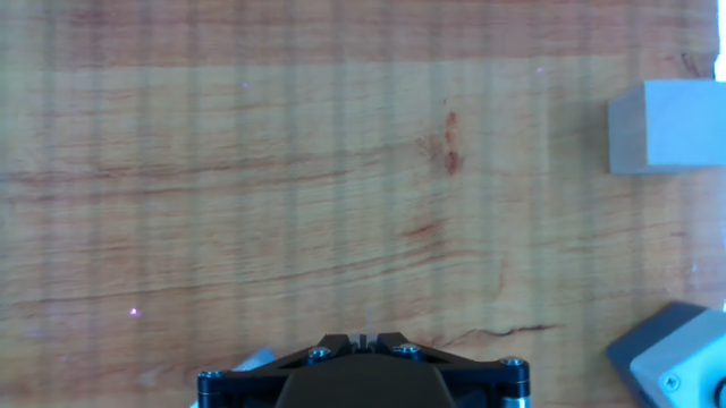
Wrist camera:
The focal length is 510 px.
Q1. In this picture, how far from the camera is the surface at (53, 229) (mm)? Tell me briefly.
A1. From the viewpoint of this photo, the surface at (53, 229) is 425 millimetres away.

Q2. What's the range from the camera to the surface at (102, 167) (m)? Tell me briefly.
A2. Relative to the camera, the surface at (102, 167) sits at a depth of 0.426 metres.

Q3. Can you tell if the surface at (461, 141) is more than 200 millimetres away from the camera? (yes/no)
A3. yes

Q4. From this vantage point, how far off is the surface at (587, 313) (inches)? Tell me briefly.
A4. From the viewpoint of this photo, the surface at (587, 313) is 16.4 inches away.

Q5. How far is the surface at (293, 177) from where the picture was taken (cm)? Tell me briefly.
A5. In camera coordinates, the surface at (293, 177) has a depth of 42.3 centimetres.

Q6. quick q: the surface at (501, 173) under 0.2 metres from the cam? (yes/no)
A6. no

